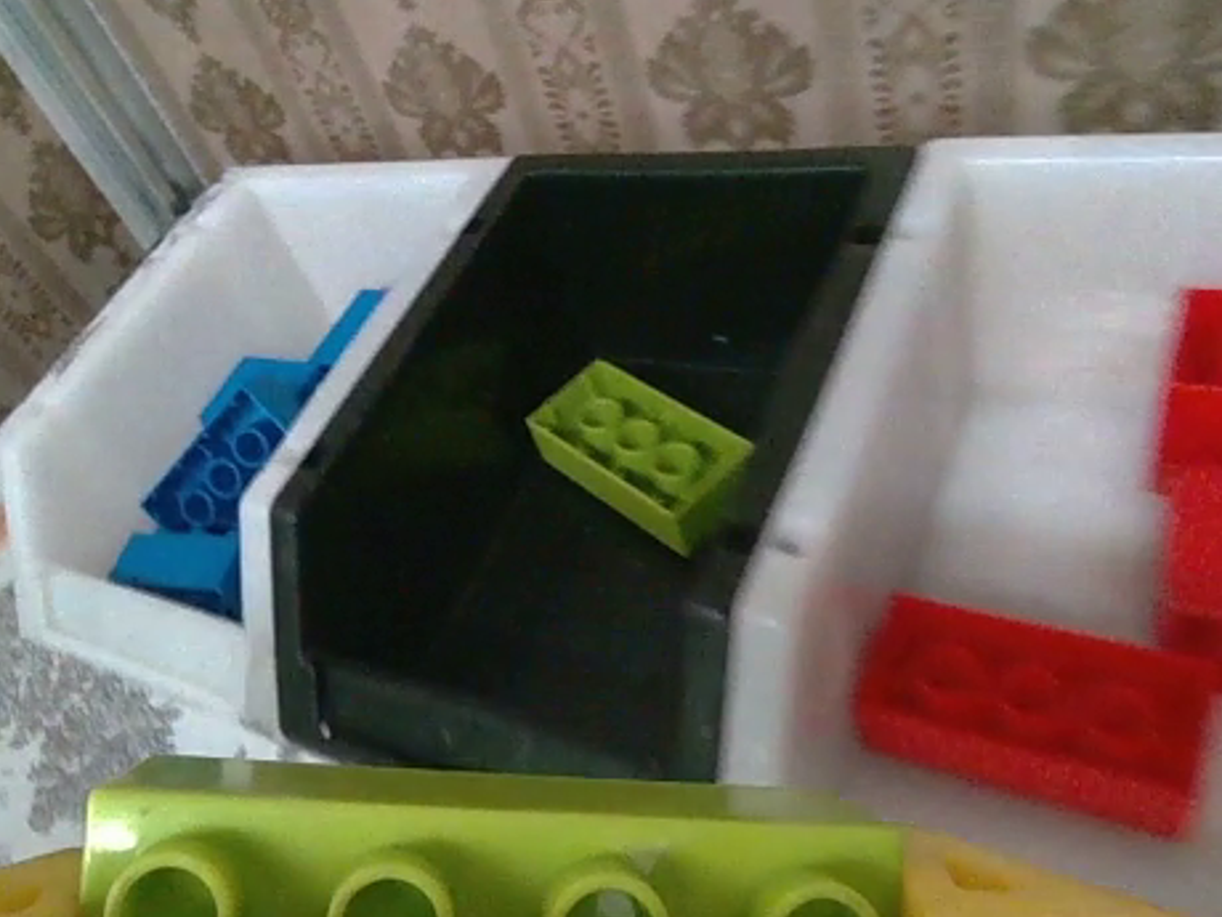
The span of the red lego at [1090, 726] from edge to edge is 1.4 in.
Relative to the camera, the black container sits at a depth of 12.1 in.
Taking depth into account, the black container at [471, 615] and the red lego at [1090, 726] are 6.3 in apart.
